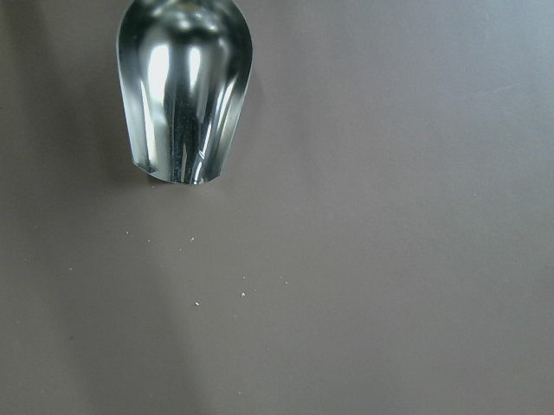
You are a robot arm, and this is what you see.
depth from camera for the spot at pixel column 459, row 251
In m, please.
It's roughly 0.357 m from the lens.
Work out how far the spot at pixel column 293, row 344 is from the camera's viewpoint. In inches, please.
13.7 in.
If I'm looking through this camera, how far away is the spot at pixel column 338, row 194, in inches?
13.5 in from the camera.
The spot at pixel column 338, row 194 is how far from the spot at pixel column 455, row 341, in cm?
I get 17.4 cm.
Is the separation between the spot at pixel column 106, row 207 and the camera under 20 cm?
no
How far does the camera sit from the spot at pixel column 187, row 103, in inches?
I'd say 12.0 in.
